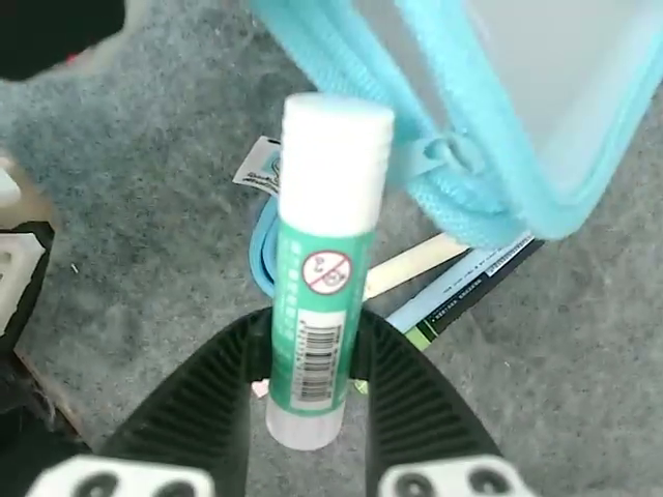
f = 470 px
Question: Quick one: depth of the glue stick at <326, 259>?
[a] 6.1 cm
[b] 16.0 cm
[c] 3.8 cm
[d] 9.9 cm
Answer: d

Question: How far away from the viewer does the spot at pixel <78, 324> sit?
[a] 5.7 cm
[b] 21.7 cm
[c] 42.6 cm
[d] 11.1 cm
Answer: b

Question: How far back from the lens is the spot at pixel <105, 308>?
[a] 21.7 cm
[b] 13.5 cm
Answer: a

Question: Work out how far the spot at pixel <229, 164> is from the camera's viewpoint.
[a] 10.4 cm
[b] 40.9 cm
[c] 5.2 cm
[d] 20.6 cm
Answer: d

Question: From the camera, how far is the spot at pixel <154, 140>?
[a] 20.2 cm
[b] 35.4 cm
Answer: a

